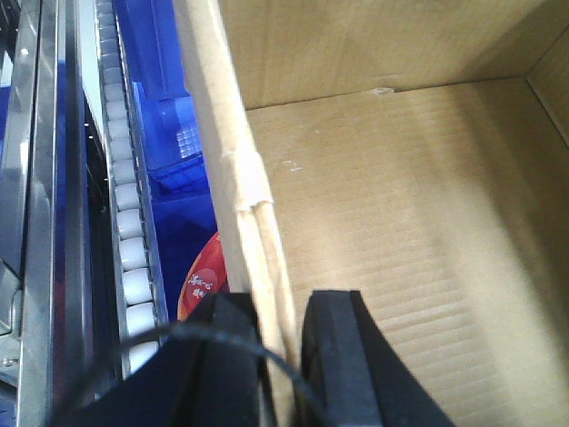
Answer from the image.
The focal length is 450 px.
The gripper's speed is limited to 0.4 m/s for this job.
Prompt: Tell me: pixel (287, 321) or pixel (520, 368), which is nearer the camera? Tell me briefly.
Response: Closer: pixel (287, 321)

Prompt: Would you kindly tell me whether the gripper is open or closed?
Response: I can't tell for certain, as only blurry dark parts of it are visible at the bottom edge.

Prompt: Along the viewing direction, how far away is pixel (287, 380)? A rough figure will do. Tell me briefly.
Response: Roughly 9 cm from the viewpoint.

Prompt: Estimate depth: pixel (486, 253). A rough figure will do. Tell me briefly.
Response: Approximately 32 cm.

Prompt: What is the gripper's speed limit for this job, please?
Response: 0.4 m/s

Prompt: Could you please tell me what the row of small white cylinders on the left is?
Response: Rollers on a metal track

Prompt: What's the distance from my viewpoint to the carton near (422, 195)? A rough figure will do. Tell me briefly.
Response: Looks like 34 cm.

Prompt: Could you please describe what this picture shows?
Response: A close view from above into an open, mostly empty brown cardboard box, with dark gripper parts at the bottom edge and a metal rail with white rollers, blue plastic and a red object to the left.

